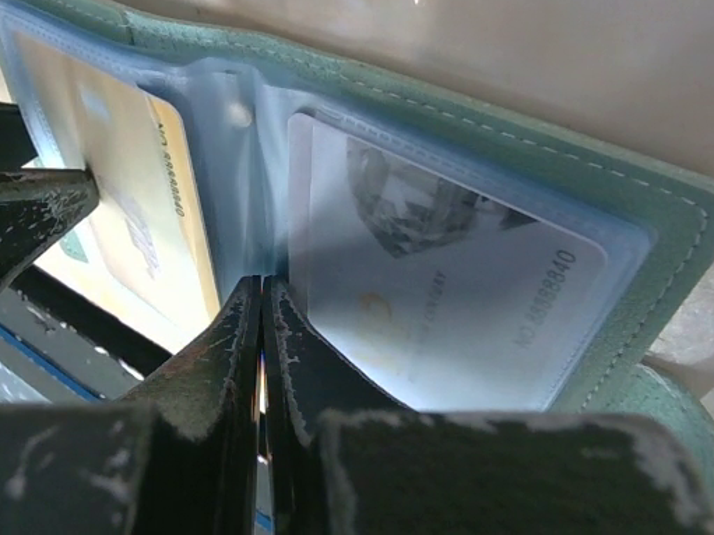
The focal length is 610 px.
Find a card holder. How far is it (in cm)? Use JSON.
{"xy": [260, 94], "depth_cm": 10.7}
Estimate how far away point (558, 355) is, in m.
0.099
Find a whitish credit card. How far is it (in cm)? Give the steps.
Pixel: (442, 282)
Endpoints: (291, 231), (574, 353)
Apparent size = √((574 - 291)² + (353 - 231)²) = 308 px
Real size ≈ 5.5 cm
Depth = focal length × real size / apparent size = 610 × 5.5 / 308 = 10.9 cm
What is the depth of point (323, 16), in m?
0.097
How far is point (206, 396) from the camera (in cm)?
7.8
